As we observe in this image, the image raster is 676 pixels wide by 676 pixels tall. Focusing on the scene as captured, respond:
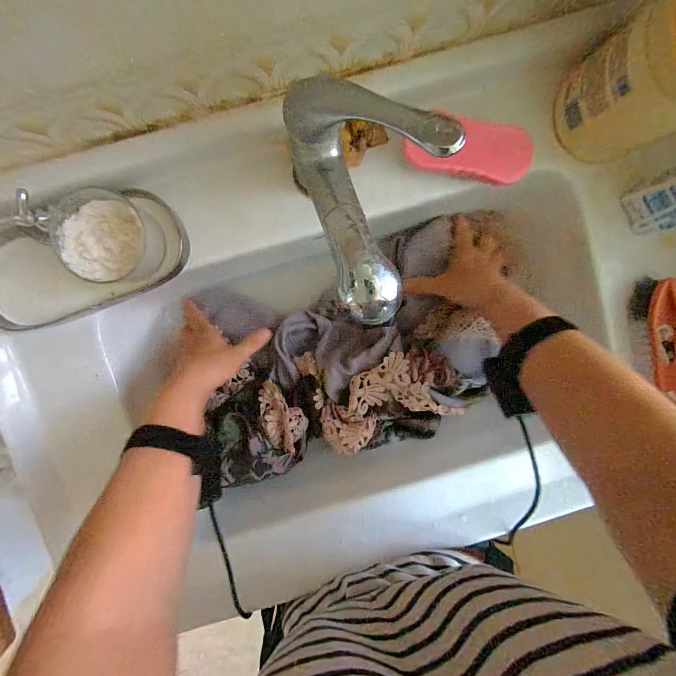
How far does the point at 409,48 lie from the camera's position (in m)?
0.304

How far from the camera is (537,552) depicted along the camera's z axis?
1.448ft

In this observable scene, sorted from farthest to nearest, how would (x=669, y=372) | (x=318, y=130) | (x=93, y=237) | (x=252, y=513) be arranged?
(x=252, y=513)
(x=669, y=372)
(x=93, y=237)
(x=318, y=130)

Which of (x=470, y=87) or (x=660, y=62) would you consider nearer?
(x=660, y=62)

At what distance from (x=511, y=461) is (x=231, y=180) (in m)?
0.451

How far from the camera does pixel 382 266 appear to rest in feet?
0.793

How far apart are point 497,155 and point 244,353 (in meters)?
0.347

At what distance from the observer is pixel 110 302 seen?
0.355 meters

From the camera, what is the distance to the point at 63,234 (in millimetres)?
310

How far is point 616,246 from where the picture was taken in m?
0.374

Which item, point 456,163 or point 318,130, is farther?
point 456,163

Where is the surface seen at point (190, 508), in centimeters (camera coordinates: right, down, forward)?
(-12.1, 14.0, 27.1)

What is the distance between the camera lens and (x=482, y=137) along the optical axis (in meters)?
0.319

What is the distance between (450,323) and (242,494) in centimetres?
36.7

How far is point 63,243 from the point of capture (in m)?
0.309

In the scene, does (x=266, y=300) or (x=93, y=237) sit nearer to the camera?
(x=93, y=237)

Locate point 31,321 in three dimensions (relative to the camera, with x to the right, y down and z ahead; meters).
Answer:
(-0.330, -0.018, 0.359)

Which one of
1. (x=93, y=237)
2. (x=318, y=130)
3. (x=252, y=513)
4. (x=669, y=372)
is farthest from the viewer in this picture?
(x=252, y=513)

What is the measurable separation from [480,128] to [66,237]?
0.404 m

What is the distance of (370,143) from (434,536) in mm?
443

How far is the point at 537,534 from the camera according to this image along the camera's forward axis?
0.445m

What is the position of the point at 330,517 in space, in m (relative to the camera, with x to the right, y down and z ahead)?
(-0.010, 0.231, 0.424)

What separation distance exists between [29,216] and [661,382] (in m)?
0.658
